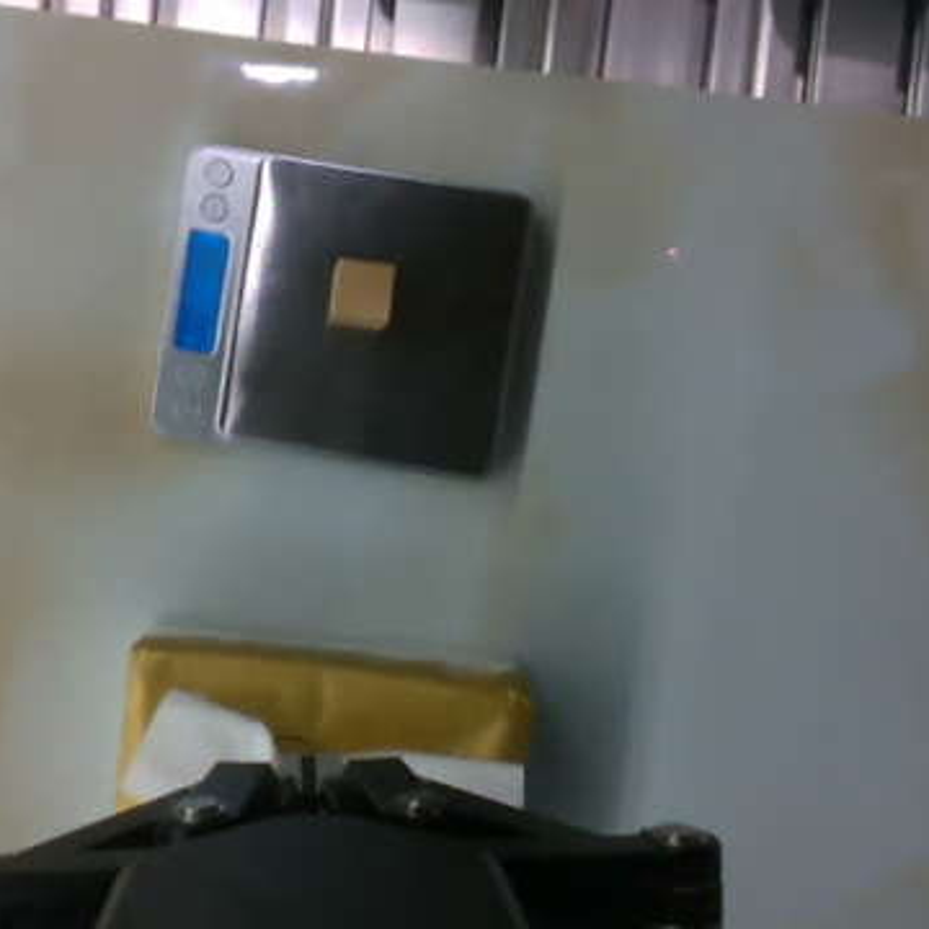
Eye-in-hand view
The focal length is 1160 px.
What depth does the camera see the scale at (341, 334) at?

408 mm

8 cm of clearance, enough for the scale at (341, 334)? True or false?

false

